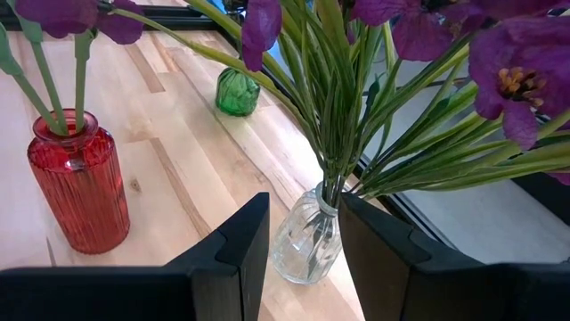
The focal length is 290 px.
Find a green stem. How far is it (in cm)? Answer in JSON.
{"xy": [36, 45], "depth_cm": 16.6}
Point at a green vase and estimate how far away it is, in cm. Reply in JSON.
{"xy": [238, 88], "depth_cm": 42.3}
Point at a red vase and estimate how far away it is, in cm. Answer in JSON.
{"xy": [74, 160], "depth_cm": 19.7}
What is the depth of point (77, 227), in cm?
23.5
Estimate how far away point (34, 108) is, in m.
0.358
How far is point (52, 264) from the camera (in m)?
0.246
